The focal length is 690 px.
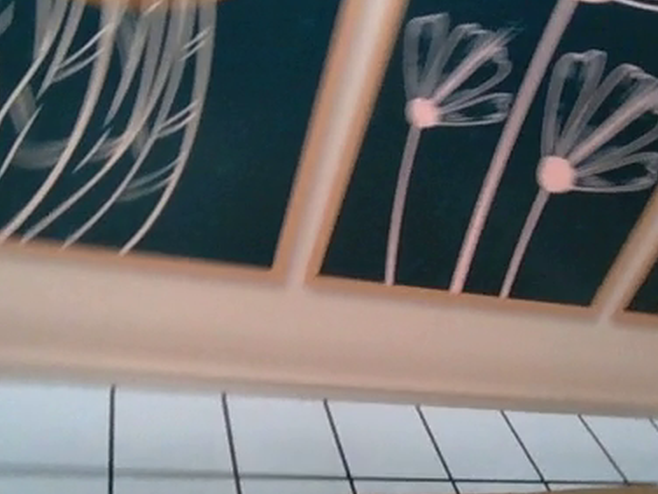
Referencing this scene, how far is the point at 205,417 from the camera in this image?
59.3cm

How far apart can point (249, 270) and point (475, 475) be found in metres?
0.28

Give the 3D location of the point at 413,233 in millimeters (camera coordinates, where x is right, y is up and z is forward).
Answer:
(77, 11, 638)

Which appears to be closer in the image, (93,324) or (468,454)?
(93,324)

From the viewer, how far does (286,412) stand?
2.065 feet

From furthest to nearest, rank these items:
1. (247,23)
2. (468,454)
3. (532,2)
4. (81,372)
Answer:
(468,454)
(81,372)
(532,2)
(247,23)

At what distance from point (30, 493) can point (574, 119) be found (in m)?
0.53

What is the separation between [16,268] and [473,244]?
0.41m

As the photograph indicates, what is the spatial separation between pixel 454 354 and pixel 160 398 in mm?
308

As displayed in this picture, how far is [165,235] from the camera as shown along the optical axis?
580mm

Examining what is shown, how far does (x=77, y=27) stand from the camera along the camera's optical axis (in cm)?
48.7

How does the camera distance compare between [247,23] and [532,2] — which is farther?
[532,2]

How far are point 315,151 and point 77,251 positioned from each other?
0.21 metres

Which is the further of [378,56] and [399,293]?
[399,293]

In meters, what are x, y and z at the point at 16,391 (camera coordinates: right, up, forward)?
(-0.261, -0.120, 0.557)

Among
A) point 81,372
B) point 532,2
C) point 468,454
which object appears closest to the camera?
point 532,2

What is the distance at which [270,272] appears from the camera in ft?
2.04

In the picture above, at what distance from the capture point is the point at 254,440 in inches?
23.06

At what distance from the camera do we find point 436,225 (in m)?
0.64

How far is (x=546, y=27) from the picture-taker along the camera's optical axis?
22.40 inches

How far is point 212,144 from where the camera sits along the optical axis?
0.55 metres

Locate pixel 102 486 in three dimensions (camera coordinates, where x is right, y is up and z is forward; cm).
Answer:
(-17.1, -17.9, 49.8)

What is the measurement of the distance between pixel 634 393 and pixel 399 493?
1.265 feet
